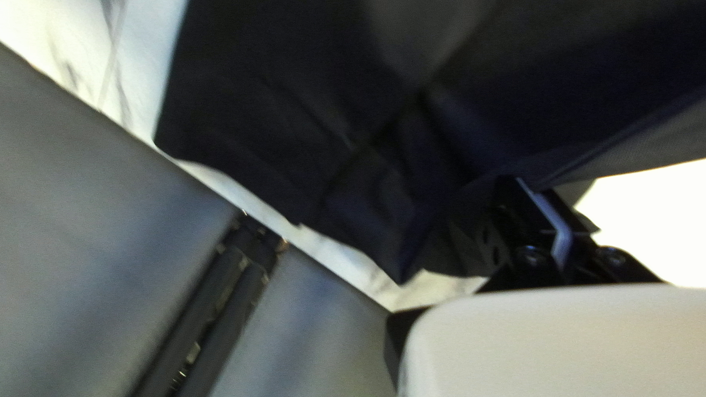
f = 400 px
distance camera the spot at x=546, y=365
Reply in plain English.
I'd estimate 2.5 inches.
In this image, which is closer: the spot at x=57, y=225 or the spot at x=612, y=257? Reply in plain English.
It looks like the spot at x=612, y=257 is nearer.
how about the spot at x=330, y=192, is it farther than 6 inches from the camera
yes
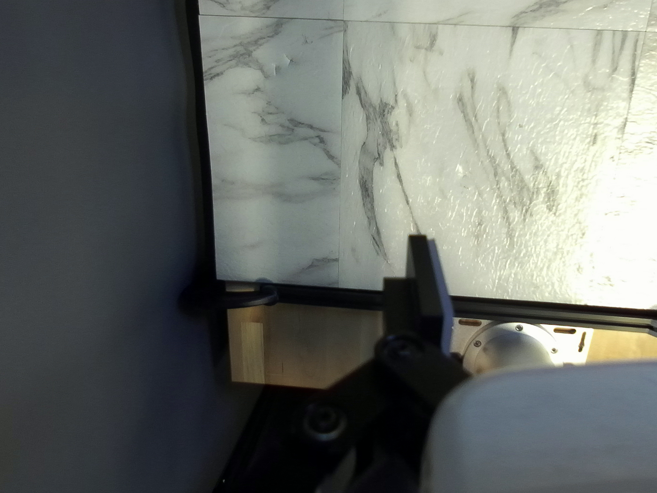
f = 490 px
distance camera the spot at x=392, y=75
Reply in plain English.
I'd estimate 21.0 inches.
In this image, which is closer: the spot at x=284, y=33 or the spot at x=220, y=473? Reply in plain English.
It looks like the spot at x=284, y=33 is nearer.
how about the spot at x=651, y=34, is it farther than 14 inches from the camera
yes
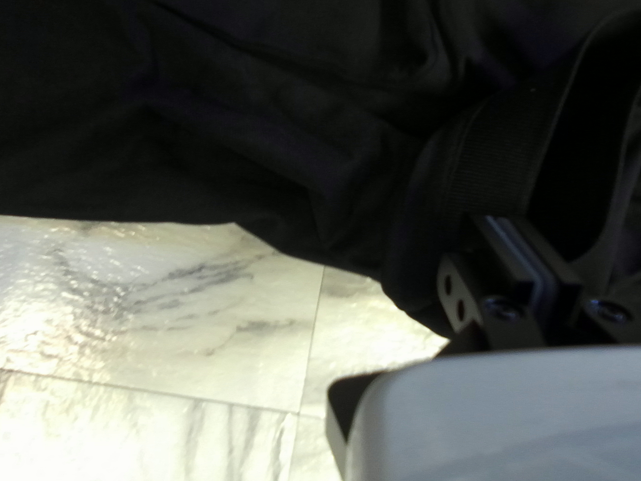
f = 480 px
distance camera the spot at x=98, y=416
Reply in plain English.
I'd estimate 7.9 inches.
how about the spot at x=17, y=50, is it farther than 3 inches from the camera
yes
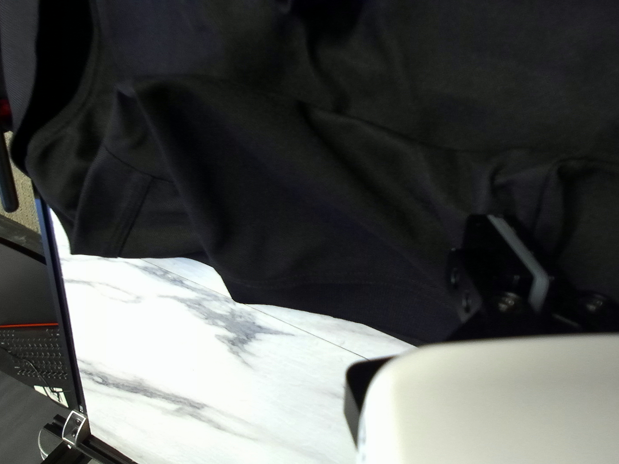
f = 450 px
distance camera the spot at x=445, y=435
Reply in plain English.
I'd estimate 2.6 inches.
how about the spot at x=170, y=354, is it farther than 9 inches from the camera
yes
